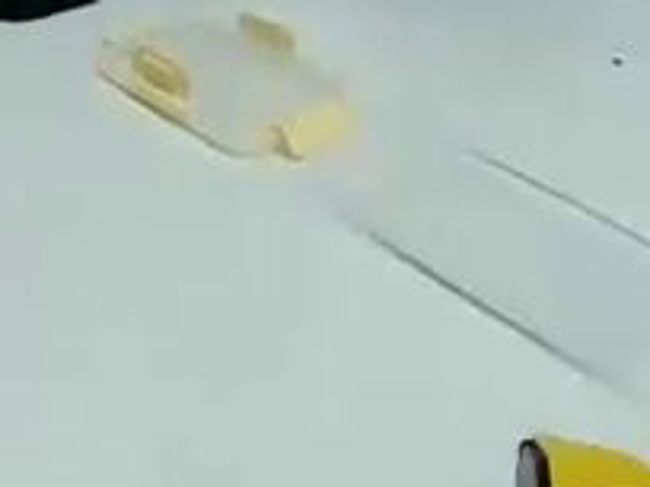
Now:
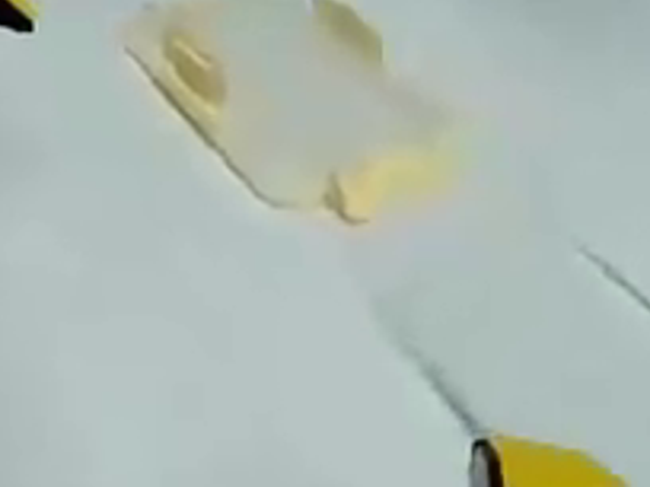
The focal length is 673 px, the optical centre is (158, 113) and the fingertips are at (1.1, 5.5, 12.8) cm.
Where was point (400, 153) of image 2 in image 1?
[320, 110]
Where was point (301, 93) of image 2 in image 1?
[241, 83]
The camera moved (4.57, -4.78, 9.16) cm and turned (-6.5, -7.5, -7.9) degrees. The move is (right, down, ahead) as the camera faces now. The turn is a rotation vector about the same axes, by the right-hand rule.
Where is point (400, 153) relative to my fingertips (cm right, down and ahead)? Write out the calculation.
Match in image 1: (320, 110)
Lens distortion: small
Without the rotation = (320, 110) rotated by (6.5, 7.5, 7.9) degrees = (422, 61)
Disparity in y = 61 - 153 = -92 px
Pixels from centre = 61 - 113 = -52 px
Depth = (focal length · move down - pixels from centre · move ahead) / disparity = (673 · (-4.78) - (-52) · 9.16) / (-92) = (-3216.94 - (-476.32)) / (-92) = -2740.62 / (-92) = 29.8 cm
Right of the camera ≈ 11.3 cm
Down from the camera ≈ 1.9 cm
Offset = (right, down, depth) - fingertips = (11.3, 1.9, 29.8) - (1.1, 5.5, 12.8) = (10.2, -3.6, 17.0) cm
Between the fingers? no
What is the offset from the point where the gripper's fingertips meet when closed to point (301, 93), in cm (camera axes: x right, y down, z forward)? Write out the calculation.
Match in image 1: (241, 83)
Lens distortion: small
Without the rotation = (241, 83) rotated by (6.5, 7.5, 7.9) degrees = (343, 23)
Disparity in y = 23 - 93 = -70 px
Pixels from centre = 23 - 113 = -90 px
Depth = (focal length · move down - pixels from centre · move ahead) / disparity = (673 · (-4.78) - (-90) · 9.16) / (-70) = (-3216.94 - (-824.4)) / (-70) = -2392.54 / (-70) = 34.2 cm
Right of the camera = (x - centre x) · depth / focal length = (301 - 158) · 34.2 / 673 = 7.3 cm
Down from the camera = (y - centre y) · depth / focal length = (93 - 113) · 34.2 / 673 = -1.0 cm
Offset = (right, down, depth) - fingertips = (7.3, -1.0, 34.2) - (1.1, 5.5, 12.8) = (6.2, -6.5, 21.4) cm
Between the fingers? no
